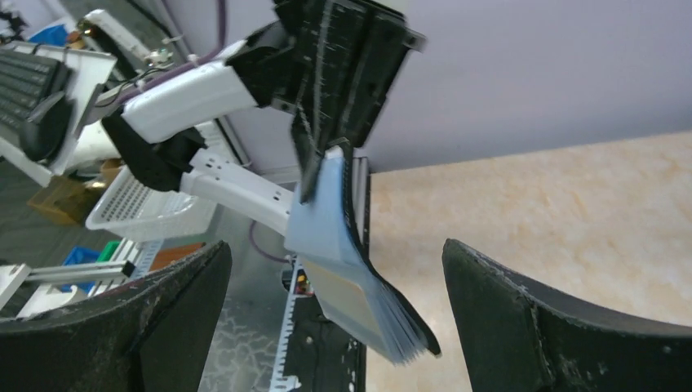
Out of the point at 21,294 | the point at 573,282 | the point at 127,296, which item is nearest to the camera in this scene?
the point at 127,296

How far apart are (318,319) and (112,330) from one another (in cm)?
53.4

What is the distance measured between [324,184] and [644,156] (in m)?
0.73

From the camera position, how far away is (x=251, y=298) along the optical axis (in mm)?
640

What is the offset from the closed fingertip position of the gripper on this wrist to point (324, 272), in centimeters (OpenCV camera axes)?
(-1.0, 2.7, 7.7)

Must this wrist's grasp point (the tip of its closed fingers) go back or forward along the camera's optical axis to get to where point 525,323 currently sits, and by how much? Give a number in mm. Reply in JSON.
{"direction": "back", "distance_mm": 66}

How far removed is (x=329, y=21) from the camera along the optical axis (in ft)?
0.68

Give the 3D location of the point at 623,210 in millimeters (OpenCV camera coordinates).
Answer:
(469, 20, 591)

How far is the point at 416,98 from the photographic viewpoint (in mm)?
726

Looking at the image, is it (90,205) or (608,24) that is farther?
(90,205)

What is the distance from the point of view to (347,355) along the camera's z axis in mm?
532

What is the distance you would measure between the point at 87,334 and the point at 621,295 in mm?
631

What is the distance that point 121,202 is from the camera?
0.81 meters

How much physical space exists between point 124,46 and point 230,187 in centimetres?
91.7

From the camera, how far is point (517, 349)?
0.09 m

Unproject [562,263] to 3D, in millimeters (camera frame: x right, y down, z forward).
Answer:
(342, 102, 553)

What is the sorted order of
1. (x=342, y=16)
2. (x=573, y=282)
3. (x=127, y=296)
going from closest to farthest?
(x=127, y=296)
(x=342, y=16)
(x=573, y=282)

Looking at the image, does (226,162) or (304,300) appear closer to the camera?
(226,162)

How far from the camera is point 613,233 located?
56.6 cm

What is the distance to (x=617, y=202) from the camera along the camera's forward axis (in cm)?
60.3

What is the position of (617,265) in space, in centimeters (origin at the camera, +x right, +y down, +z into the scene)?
(41.2, 10.2, 52.9)

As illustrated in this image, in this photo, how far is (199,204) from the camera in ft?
2.44

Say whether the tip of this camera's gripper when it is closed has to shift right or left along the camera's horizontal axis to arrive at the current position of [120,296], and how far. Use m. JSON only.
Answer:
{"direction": "left", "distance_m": 0.051}

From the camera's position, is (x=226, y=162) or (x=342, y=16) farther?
(x=226, y=162)

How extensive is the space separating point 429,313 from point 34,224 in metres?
3.02

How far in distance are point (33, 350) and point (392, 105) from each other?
73.8 centimetres

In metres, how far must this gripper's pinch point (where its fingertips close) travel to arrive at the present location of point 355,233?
0.04
